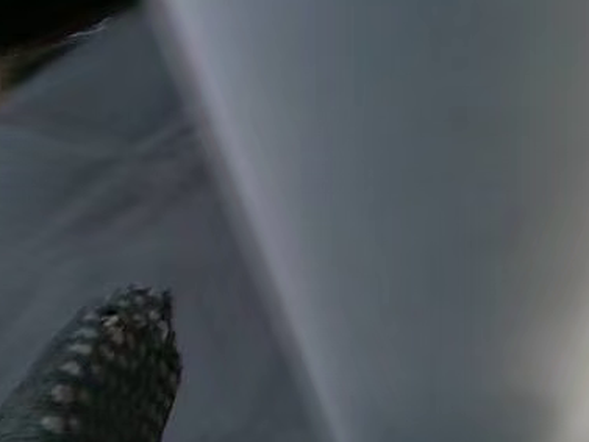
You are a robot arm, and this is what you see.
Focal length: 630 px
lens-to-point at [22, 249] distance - 31.6cm
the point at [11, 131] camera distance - 40.2cm
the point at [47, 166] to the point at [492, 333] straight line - 35.1cm
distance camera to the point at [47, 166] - 36.9cm
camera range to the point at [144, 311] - 8.9cm
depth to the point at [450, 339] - 6.0cm
